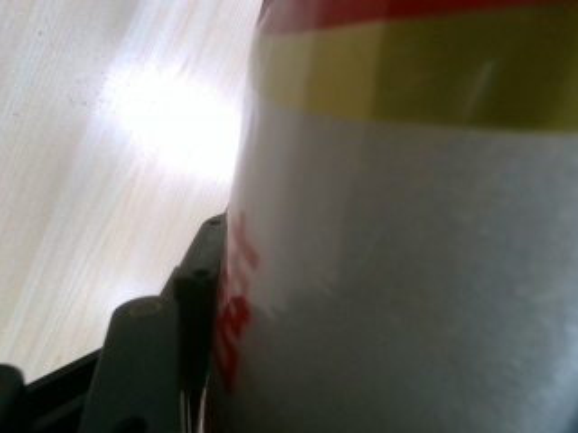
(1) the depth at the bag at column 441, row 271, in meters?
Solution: 0.06 m.
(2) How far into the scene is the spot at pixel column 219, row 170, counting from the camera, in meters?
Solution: 0.44 m.
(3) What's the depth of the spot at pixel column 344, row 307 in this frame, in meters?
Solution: 0.06 m.
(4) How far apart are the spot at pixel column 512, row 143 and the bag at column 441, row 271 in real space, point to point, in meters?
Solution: 0.02 m.
